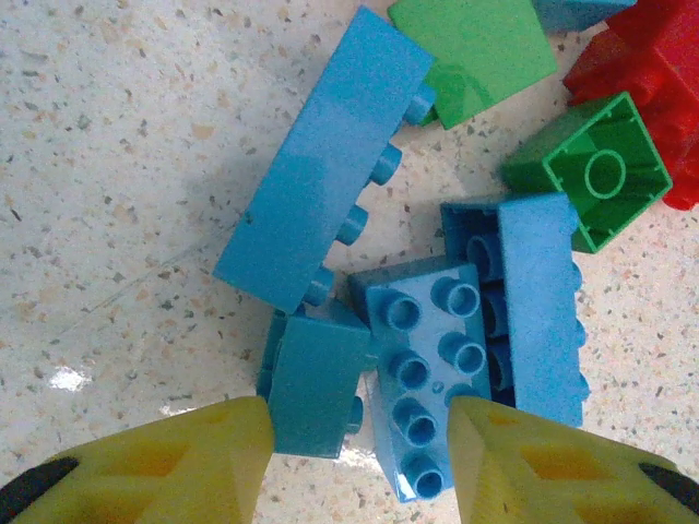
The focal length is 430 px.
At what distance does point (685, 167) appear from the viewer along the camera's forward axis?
0.123m

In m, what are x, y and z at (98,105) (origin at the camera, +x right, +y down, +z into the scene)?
(-0.062, -0.039, 0.104)

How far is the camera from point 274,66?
4.43 inches

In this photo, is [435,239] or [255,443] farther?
[435,239]

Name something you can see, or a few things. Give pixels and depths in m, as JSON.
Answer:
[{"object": "studs-up blue brick", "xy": [421, 382], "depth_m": 0.106}, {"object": "small blue brick", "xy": [317, 382], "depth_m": 0.094}, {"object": "upside-down blue brick", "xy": [524, 306], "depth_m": 0.104}, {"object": "long blue brick", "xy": [322, 180], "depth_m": 0.087}]

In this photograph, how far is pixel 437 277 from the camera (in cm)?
10.8

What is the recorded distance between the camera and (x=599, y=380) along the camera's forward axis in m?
0.152

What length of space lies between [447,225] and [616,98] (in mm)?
55

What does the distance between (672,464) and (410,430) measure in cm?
6.0

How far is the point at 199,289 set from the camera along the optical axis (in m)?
0.116

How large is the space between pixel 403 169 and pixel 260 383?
7.1 centimetres

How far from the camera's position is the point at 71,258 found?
0.107 m

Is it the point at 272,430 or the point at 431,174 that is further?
the point at 431,174

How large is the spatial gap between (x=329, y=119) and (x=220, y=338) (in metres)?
0.068

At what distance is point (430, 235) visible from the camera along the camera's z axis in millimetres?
129

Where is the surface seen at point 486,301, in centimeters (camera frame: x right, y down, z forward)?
(3.7, 1.1, 11.5)

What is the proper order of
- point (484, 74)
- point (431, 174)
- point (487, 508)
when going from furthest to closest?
point (431, 174), point (484, 74), point (487, 508)

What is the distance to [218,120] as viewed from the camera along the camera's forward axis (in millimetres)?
111
